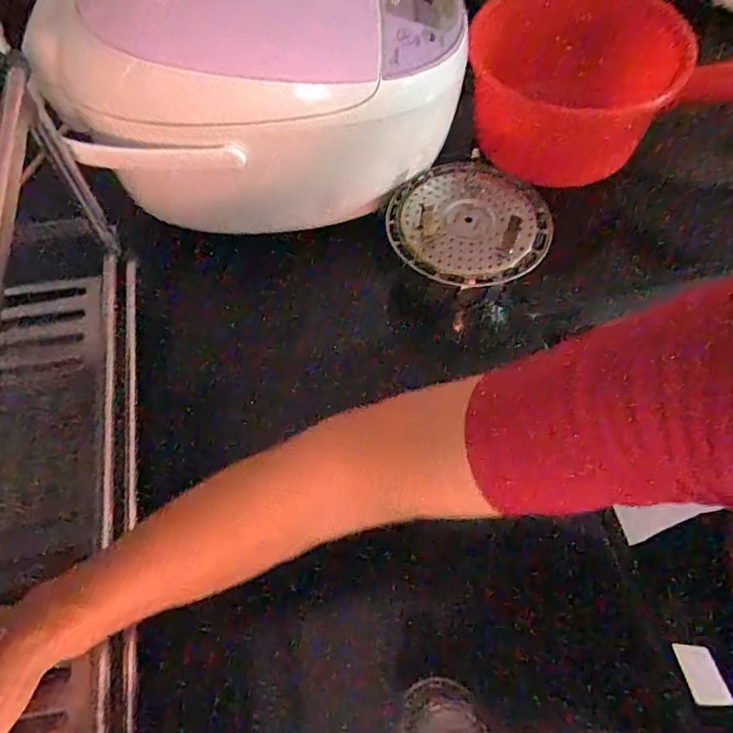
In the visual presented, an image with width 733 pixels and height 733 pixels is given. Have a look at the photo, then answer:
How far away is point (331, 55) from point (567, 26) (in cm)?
32.5

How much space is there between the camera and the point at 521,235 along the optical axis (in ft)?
1.59

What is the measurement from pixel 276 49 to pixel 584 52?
15.15 inches

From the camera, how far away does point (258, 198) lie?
0.49 meters

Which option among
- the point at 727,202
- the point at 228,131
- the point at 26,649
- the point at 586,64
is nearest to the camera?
the point at 26,649

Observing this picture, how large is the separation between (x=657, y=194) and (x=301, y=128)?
0.32 m

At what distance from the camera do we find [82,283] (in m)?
0.50

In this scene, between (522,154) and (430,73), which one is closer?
(430,73)

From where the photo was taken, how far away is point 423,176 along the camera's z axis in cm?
52.3

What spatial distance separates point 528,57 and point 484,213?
15.5 centimetres

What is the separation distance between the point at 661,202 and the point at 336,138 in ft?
0.96

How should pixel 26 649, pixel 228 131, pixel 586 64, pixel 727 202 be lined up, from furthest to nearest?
pixel 586 64 → pixel 727 202 → pixel 228 131 → pixel 26 649

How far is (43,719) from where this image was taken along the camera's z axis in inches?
13.49

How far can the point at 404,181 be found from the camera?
20.60 inches

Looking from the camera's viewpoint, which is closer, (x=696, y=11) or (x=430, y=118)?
(x=430, y=118)

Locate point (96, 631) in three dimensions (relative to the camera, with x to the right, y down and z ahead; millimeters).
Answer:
(-147, 144, 311)

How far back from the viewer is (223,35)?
0.69 metres

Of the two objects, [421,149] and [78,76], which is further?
[421,149]

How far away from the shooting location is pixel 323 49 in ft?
2.37

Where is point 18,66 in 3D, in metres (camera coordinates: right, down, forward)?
(-0.220, -0.191, 0.363)

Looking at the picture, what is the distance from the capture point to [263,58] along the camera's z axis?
0.75 metres

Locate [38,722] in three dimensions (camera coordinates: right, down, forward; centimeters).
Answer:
(-19.5, 21.2, 34.1)

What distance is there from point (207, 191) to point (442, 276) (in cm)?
21.1
